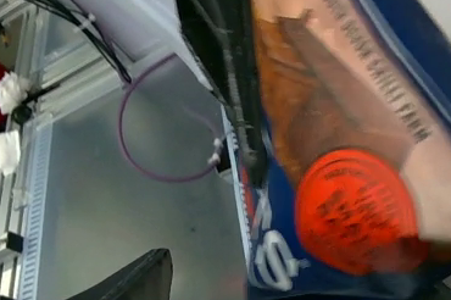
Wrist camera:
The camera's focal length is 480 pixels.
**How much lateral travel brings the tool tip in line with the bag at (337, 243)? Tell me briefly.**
Roughly 0.012 m right.

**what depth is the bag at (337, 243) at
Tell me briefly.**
About 0.096 m.

